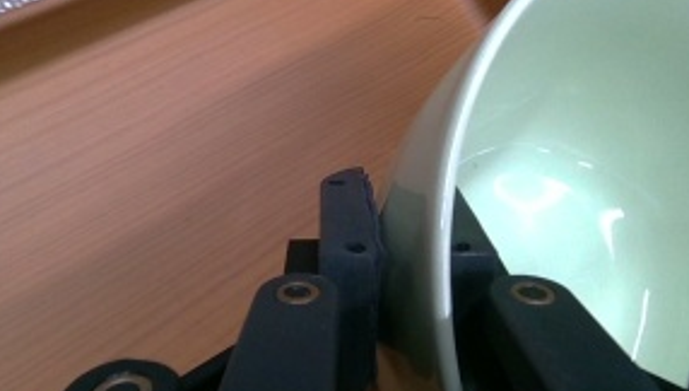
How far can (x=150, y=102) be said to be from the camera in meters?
0.12

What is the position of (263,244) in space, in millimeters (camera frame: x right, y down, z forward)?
(-19, 12, 121)

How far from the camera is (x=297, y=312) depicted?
6.7cm

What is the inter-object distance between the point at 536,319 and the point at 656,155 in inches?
3.38

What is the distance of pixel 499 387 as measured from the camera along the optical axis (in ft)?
0.22

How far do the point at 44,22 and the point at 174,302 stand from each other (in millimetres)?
63

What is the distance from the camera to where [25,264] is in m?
0.10

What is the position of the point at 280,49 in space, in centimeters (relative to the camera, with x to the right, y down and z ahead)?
(-1.6, -3.7, 13.5)

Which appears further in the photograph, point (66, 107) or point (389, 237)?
point (66, 107)

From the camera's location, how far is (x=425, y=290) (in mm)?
71

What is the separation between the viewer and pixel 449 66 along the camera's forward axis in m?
0.16

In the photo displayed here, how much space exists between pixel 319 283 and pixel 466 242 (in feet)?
0.07

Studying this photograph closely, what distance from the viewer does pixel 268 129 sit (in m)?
0.13

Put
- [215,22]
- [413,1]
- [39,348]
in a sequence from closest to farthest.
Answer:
[39,348]
[215,22]
[413,1]

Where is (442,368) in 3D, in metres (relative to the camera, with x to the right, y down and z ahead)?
(0.013, 0.023, 0.069)

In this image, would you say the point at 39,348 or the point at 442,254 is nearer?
the point at 442,254

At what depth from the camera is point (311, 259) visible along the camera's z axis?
3.56 inches

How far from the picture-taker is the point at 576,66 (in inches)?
4.65

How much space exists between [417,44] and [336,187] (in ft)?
0.23

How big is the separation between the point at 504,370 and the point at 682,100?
0.09 meters

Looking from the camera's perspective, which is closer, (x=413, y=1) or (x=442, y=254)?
(x=442, y=254)

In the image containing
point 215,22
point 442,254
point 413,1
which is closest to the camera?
point 442,254

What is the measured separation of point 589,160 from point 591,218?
15 mm
